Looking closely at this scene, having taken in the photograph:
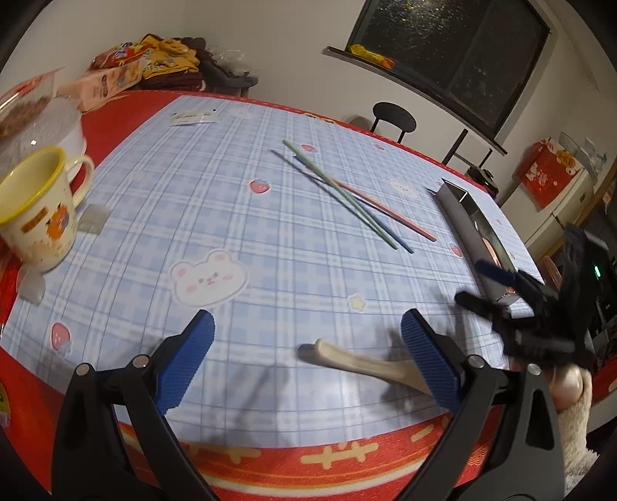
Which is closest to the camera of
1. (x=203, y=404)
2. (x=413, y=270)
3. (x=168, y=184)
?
(x=203, y=404)

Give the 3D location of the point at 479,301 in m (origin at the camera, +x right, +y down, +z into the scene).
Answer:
(0.151, 0.049, 0.167)

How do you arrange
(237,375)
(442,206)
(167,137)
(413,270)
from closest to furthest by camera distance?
(237,375) → (413,270) → (167,137) → (442,206)

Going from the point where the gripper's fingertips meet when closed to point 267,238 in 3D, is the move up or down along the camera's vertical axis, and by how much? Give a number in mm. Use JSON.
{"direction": "up", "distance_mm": 44}

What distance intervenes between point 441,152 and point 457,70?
0.637m

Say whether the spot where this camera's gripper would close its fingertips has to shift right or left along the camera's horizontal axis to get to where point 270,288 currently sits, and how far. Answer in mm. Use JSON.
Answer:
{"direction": "left", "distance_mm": 33}

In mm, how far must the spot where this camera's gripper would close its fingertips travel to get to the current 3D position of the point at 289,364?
64

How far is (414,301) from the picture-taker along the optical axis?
0.796ft

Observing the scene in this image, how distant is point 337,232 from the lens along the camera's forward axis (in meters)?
0.274

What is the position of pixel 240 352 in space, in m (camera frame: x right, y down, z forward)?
(-0.050, 0.078, 0.158)

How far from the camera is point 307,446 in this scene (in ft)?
0.406

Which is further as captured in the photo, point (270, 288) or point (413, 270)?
point (413, 270)

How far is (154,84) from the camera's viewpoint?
45.7 cm

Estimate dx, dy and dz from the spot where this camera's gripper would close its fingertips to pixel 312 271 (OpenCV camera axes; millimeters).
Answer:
(4, -11, 96)

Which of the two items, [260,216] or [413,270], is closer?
[260,216]

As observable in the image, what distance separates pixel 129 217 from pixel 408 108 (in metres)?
1.482

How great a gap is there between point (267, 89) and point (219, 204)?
3.714 ft

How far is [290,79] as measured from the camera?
1.015 m

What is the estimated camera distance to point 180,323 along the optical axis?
155 millimetres

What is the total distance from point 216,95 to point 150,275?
51.2 cm

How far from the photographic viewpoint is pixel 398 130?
124.6 centimetres

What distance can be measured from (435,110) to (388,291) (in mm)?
1470

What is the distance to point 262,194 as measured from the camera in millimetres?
275

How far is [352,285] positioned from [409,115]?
1159 millimetres

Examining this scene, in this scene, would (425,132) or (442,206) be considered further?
(425,132)

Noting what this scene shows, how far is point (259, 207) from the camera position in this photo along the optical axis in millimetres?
260

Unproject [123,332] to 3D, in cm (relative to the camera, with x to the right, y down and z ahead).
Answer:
(-14.0, 6.4, 13.0)
